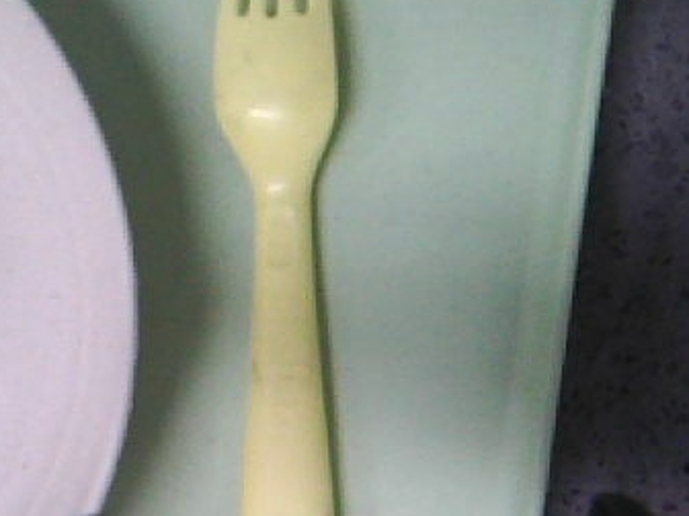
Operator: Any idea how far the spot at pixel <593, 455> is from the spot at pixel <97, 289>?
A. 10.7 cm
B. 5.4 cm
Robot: A
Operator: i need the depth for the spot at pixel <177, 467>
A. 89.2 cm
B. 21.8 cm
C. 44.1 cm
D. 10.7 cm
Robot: B
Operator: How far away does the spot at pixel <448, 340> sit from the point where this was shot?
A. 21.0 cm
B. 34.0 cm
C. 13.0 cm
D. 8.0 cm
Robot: A
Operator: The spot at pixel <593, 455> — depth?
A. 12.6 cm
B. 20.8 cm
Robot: B
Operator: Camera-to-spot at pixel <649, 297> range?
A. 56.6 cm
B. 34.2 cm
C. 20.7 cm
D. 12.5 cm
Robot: C
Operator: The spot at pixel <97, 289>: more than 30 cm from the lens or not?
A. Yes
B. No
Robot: B
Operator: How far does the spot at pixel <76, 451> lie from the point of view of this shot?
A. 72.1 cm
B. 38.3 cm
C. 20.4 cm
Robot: C
